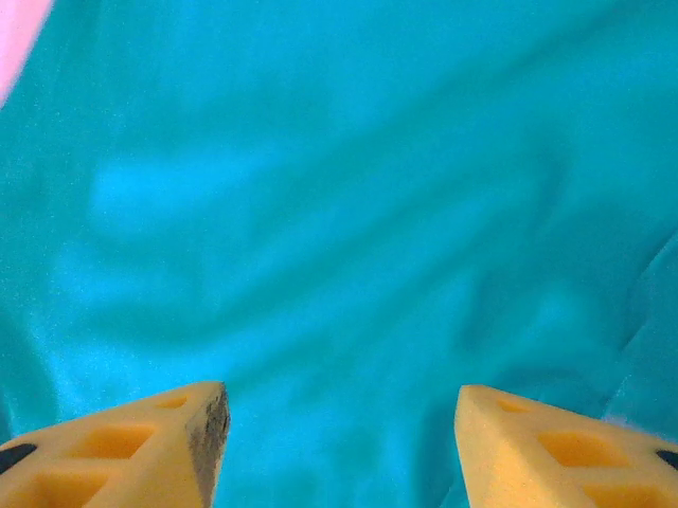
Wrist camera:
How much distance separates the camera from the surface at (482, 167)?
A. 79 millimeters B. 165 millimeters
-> B
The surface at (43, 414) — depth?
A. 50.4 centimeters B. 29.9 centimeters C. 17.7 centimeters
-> B
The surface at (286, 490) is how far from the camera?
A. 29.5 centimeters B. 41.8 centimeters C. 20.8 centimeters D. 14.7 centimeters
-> C
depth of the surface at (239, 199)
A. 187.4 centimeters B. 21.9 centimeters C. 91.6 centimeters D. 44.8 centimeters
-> B
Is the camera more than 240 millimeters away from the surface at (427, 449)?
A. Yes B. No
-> B
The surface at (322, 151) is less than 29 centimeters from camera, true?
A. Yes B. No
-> A
